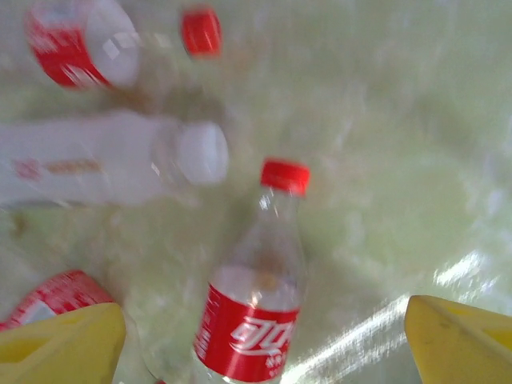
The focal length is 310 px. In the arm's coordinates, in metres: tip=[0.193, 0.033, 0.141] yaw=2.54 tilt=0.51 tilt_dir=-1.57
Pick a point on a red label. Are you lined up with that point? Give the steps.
Red label: pixel (242, 340)
Going straight down, the gripper lands at: (320, 239)
Gap right in the picture ≈ -0.036 m
Gap up in the picture ≈ -0.048 m
Picture right, in the arm's axes = (cos(yaw), sin(yaw)) = (cos(2.54), sin(2.54)) = (-0.824, 0.566)
Picture up, in the arm's axes = (-sin(yaw), cos(yaw)) = (-0.566, -0.824)
Move = gap right × picture right + gap up × picture up = -0.036 × (-0.824, 0.566) + (-0.048) × (-0.566, -0.824) = (0.057, 0.019) m
New position = tip + move = (0.193, 0.033) + (0.057, 0.019) = (0.250, 0.052) m
Distance to move = √(0.057² + 0.019²) = 0.060 m
Lined up (within 0.02 m)? 0.060 ≥ 0.02, so no
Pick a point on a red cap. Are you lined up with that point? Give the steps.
Red cap: pixel (283, 175)
Going straight down, the gripper lands at: (320, 239)
Gap right in the picture ≈ -0.016 m
Gap up in the picture ≈ 0.045 m
Picture right, in the arm's axes = (cos(yaw), sin(yaw)) = (cos(2.54), sin(2.54)) = (-0.824, 0.566)
Picture up, in the arm's axes = (-sin(yaw), cos(yaw)) = (-0.566, -0.824)
Move = gap right × picture right + gap up × picture up = -0.016 × (-0.824, 0.566) + 0.045 × (-0.566, -0.824) = (-0.012, -0.046) m
New position = tip + move = (0.193, 0.033) + (-0.012, -0.046) = (0.181, -0.013) m
Distance to move = √((-0.012)² + (-0.046)²) = 0.048 m
Lined up (within 0.02 m)? 0.048 ≥ 0.02, so no
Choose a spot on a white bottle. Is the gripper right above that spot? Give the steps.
White bottle: pixel (123, 156)
Going straight down, the gripper lands at: (320, 239)
Gap right in the picture ≈ -0.113 m
Gap up in the picture ≈ 0.060 m
Picture right, in the arm's axes = (cos(yaw), sin(yaw)) = (cos(2.54), sin(2.54)) = (-0.824, 0.566)
Picture up, in the arm's axes = (-sin(yaw), cos(yaw)) = (-0.566, -0.824)
Move = gap right × picture right + gap up × picture up = -0.113 × (-0.824, 0.566) + 0.060 × (-0.566, -0.824) = (0.059, -0.113) m
New position = tip + move = (0.193, 0.033) + (0.059, -0.113) = (0.252, -0.080) m
Distance to move = √(0.059² + (-0.113)²) = 0.127 m
Lined up (within 0.02 m)? 0.127 ≥ 0.02, so no
